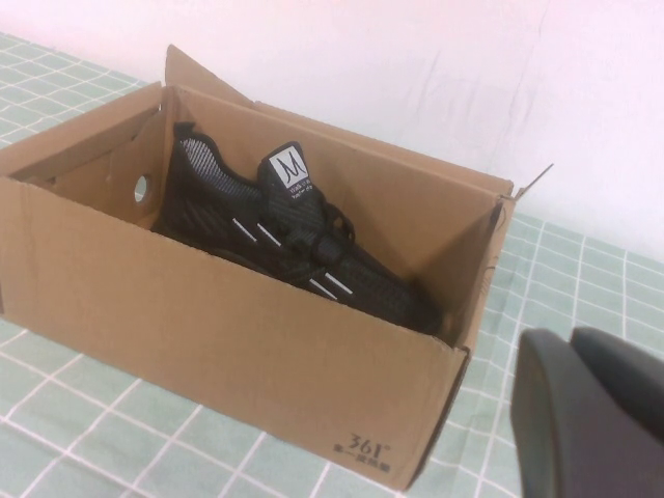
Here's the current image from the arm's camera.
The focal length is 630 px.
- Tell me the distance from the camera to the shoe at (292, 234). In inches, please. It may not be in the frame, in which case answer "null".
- The shoe at (292, 234) sits 19.8 inches from the camera.
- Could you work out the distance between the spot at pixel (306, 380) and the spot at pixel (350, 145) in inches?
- As the crow flies, the spot at pixel (306, 380) to the spot at pixel (350, 145) is 9.0 inches.
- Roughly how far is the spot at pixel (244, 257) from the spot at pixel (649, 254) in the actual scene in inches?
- The distance from the spot at pixel (244, 257) to the spot at pixel (649, 254) is 18.6 inches.
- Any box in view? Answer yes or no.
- yes
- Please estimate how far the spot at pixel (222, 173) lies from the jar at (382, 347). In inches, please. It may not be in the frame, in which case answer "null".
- null
